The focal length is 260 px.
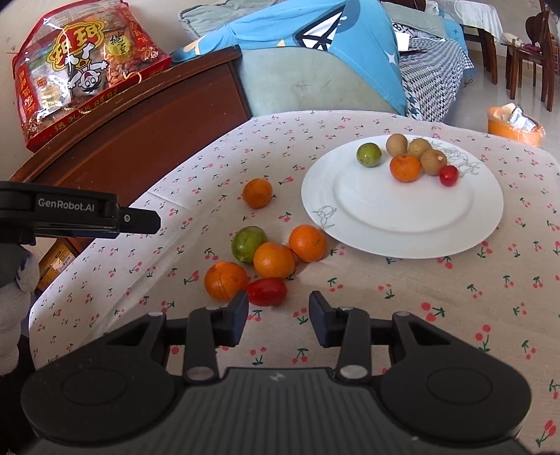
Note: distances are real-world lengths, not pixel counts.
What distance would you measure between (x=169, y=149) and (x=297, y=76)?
0.264 metres

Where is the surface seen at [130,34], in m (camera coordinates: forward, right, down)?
(0.399, -0.339, -0.471)

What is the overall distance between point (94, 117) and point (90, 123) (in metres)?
0.011

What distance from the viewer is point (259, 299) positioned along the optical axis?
177 millimetres

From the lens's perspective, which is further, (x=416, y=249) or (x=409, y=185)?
(x=409, y=185)

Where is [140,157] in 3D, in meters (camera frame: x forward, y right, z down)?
(0.379, -0.225, -0.129)

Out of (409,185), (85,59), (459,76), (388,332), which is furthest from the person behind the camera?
(459,76)

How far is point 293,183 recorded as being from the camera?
0.970ft

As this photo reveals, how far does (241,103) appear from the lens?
1.652 ft

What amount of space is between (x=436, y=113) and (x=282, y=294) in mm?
734

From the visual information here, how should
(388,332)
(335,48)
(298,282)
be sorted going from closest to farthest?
(388,332) < (298,282) < (335,48)

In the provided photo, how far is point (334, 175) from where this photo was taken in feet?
0.883

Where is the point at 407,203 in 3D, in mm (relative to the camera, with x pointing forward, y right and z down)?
(214, 119, -29)

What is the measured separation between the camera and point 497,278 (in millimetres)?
137

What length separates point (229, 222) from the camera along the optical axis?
27.1 cm

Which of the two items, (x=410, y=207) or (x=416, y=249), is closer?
(x=416, y=249)

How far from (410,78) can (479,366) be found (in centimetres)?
57.4

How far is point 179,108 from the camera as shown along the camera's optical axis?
40.3cm

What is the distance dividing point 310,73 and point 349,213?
308 millimetres

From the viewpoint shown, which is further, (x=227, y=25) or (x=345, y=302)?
(x=227, y=25)

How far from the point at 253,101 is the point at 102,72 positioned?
1.199 ft

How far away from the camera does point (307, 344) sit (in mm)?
155

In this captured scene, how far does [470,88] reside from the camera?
1.331 metres
